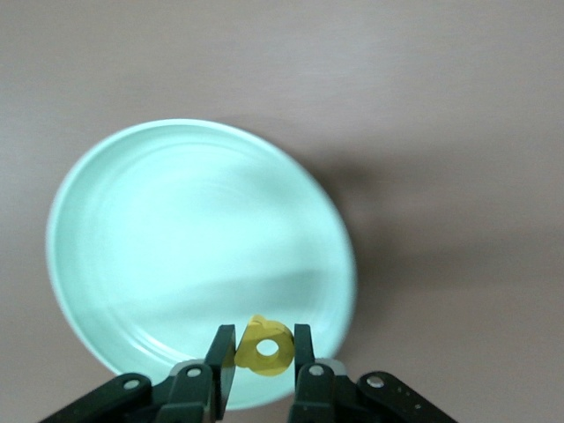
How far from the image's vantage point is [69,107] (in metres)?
0.22

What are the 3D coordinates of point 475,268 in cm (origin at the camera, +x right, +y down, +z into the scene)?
(12.0, 3.3, 21.4)

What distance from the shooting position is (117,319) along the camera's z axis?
0.798 feet

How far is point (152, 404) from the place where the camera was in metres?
0.11

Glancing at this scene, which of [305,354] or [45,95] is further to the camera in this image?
[45,95]

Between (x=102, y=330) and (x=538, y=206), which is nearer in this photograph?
(x=538, y=206)

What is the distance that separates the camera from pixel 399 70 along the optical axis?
19.1cm

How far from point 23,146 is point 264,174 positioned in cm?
17.3

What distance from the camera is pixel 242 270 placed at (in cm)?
22.6

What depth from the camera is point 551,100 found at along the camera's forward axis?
7.29 inches

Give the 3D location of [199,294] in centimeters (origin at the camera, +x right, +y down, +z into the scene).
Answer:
(-5.9, 5.5, 23.5)

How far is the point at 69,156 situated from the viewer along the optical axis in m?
0.23

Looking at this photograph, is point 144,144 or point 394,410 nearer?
point 394,410

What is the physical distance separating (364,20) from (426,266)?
0.15m

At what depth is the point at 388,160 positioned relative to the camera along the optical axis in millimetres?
204

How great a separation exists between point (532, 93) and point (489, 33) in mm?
41

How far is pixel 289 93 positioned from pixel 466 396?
23.8 cm
